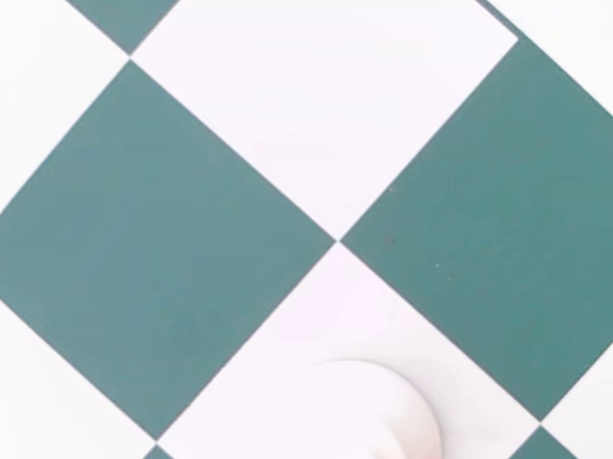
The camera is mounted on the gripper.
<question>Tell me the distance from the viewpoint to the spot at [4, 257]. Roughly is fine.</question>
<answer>6 in</answer>
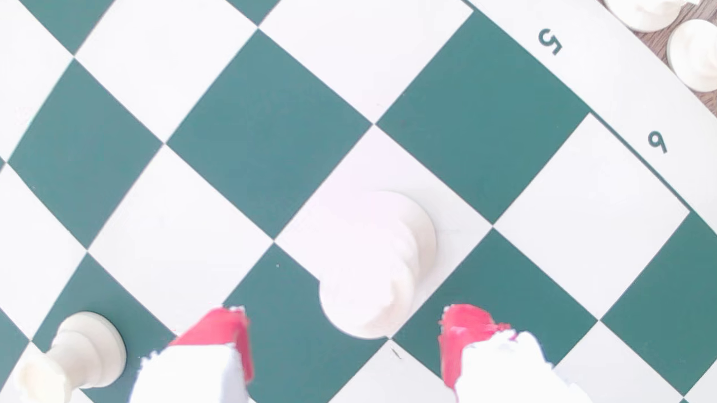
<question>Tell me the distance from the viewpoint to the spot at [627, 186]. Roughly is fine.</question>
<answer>6 in</answer>
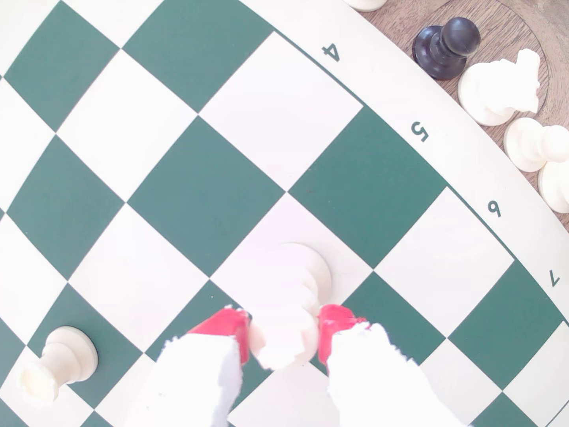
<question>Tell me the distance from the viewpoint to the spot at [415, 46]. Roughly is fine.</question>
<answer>6 in</answer>
